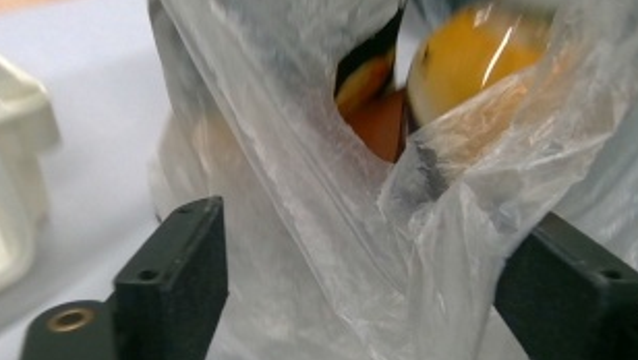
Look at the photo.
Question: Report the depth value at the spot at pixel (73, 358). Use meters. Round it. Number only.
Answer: 0.06

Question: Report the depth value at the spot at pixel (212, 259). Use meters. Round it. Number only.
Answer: 0.09

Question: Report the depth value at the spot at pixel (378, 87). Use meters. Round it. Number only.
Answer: 0.26

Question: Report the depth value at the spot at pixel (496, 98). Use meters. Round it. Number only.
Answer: 0.13

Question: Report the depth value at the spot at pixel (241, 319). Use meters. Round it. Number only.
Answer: 0.19

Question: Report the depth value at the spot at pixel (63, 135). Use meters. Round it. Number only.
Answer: 0.28

